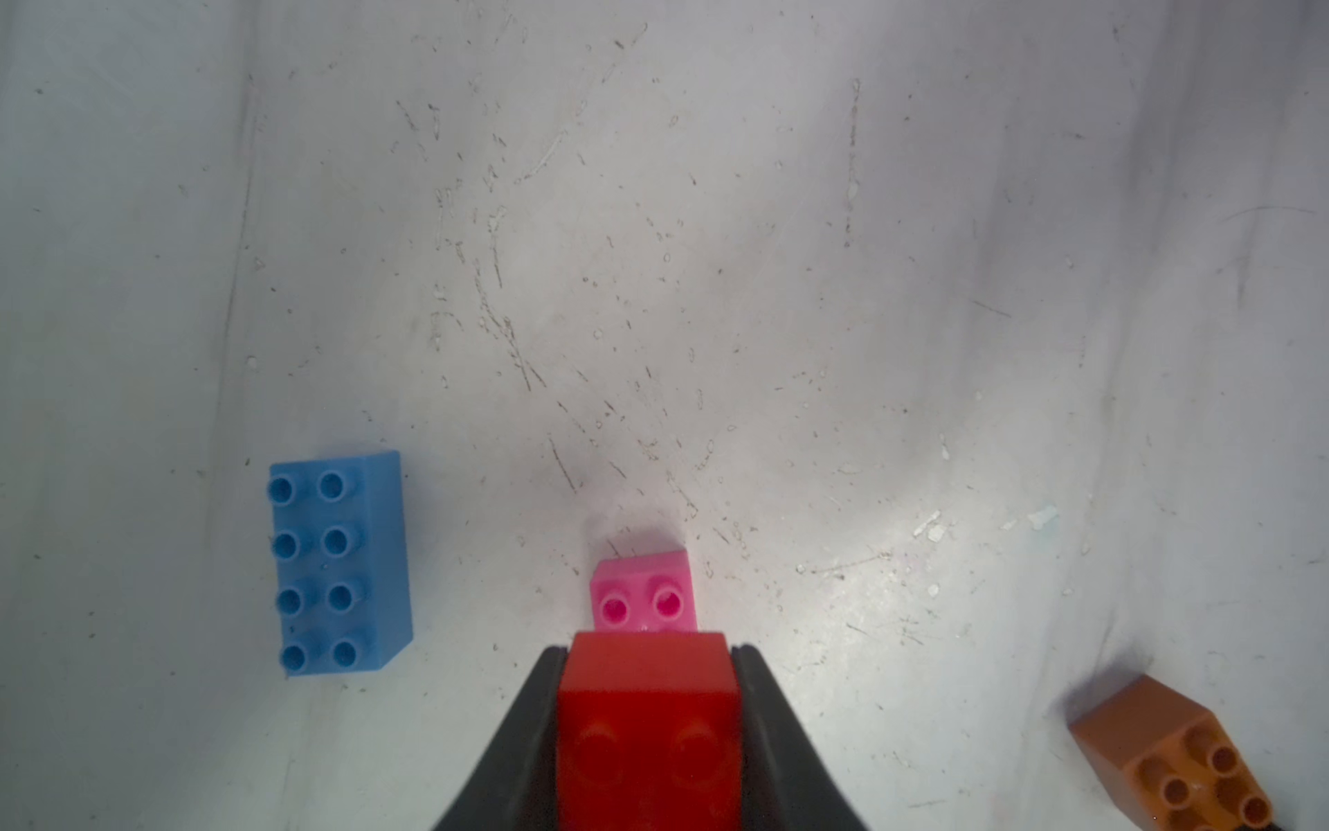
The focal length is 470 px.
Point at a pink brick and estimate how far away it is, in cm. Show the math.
Location: (643, 593)
Edge pixels: (591, 601), (692, 589)
Apparent span = √((692 - 591)² + (601 - 589)²) = 102 px
Real span ≈ 3.1 cm
Distance from the camera = focal length × real span / apparent span = 470 × 3.1 / 102 = 14.3 cm
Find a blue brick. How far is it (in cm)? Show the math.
Location: (338, 564)
Edge pixels: (332, 459), (348, 673)
Apparent span = √((348 - 332)² + (673 - 459)²) = 215 px
Real span ≈ 6.1 cm
Distance from the camera = focal length × real span / apparent span = 470 × 6.1 / 215 = 13.3 cm
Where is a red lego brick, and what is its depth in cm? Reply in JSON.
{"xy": [647, 719], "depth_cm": 8.0}
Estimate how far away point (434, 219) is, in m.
0.164
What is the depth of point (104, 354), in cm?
16.8
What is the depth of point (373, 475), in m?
0.149
